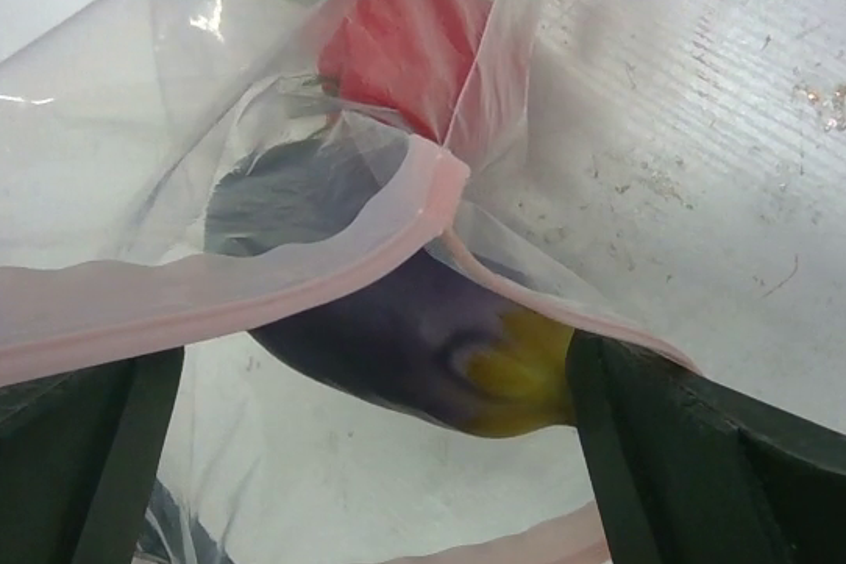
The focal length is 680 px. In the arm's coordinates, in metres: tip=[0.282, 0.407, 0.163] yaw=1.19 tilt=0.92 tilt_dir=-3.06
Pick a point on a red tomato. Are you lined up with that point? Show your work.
Red tomato: at (397, 57)
Where the gripper would land if lowered straight down: (557, 269)
Gap right in the picture ≈ -0.037 m
Gap up in the picture ≈ 0.077 m
Picture right, in the arm's axes = (cos(yaw), sin(yaw)) = (cos(1.19), sin(1.19)) = (0.372, 0.928)
Picture up, in the arm's axes = (-sin(yaw), cos(yaw)) = (-0.928, 0.372)
Move = gap right · picture right + gap up · picture up = -0.037 · (0.372, 0.928) + 0.077 · (-0.928, 0.372) = (-0.085, -0.006) m
Target = tip + move = (0.282, 0.407) + (-0.085, -0.006) = (0.197, 0.401) m
Length of the move = √((-0.085)² + (-0.006)²) = 0.085 m
Lined up (within 0.02 m)? 0.085 ≥ 0.02, so no
